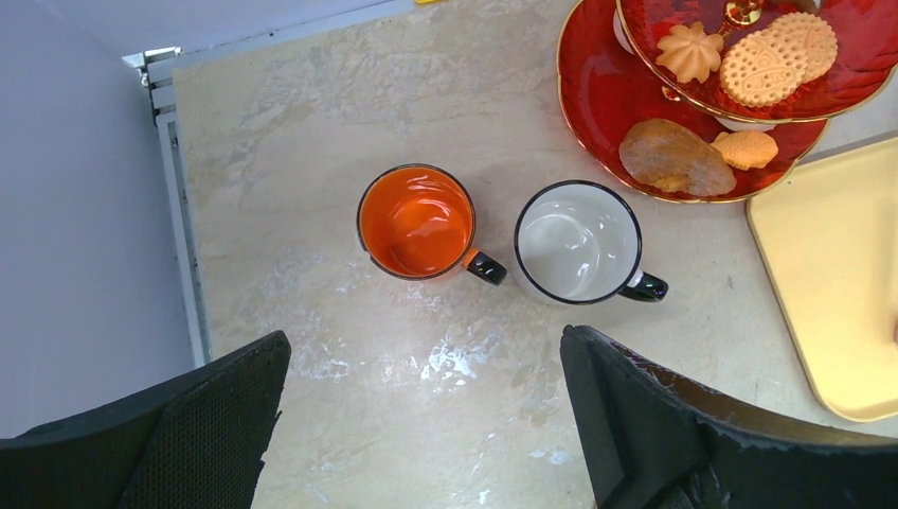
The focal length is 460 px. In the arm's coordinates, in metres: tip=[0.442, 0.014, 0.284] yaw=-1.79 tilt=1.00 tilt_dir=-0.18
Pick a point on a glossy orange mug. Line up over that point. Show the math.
Glossy orange mug: pixel (416, 223)
Spot straight below the gripper: (464, 335)
Offset right in the picture ≈ -0.044 m
Offset up in the picture ≈ 0.102 m
Picture right, in the arm's axes = (cos(yaw), sin(yaw)) = (cos(-1.79), sin(-1.79)) = (-0.217, -0.976)
Picture up, in the arm's axes = (-sin(yaw), cos(yaw)) = (0.976, -0.217)
Move = offset right × picture right + offset up × picture up = -0.044 × (-0.217, -0.976) + 0.102 × (0.976, -0.217) = (0.109, 0.021) m
Target = tip + move = (0.442, 0.014) + (0.109, 0.021) = (0.551, 0.035) m
Length of the move = √(0.109² + 0.021²) = 0.111 m
Lined up already (within 0.02 m)? 0.111 ≥ 0.02, so no
